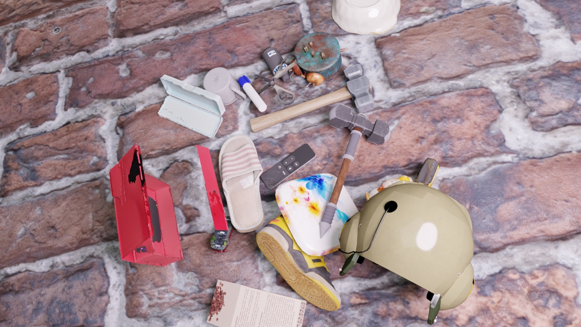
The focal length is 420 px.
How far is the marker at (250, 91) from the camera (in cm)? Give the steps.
Opposite edges: (240, 76), (264, 111)
Real size parallel to the image plane ≈ 11.2 cm
Size in pixels = √((264 - 240)² + (111 - 76)²) = 42 px
Depth = focal length · real size / size in pixels = 420 · 11.2 / 42 = 112.0 cm
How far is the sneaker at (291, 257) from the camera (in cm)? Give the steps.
Opposite edges: (262, 227), (340, 305)
Real size parallel to the image plane ≈ 24.5 cm
Size in pixels = √((340 - 262)² + (305 - 227)²) = 110 px
Depth = focal length · real size / size in pixels = 420 · 24.5 / 110 = 93.5 cm
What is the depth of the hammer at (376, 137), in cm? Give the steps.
Opposite edges: (389, 127), (320, 235)
Real size parallel to the image plane ≈ 28.9 cm
Size in pixels = √((389 - 320)² + (235 - 127)²) = 128 px
Depth = focal length · real size / size in pixels = 420 · 28.9 / 128 = 94.8 cm
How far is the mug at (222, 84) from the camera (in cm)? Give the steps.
Opposite edges: (208, 71), (233, 102)
Real size parallel to the image plane ≈ 10.7 cm
Size in pixels = √((233 - 208)² + (102 - 71)²) = 40 px
Depth = focal length · real size / size in pixels = 420 · 10.7 / 40 = 112.3 cm
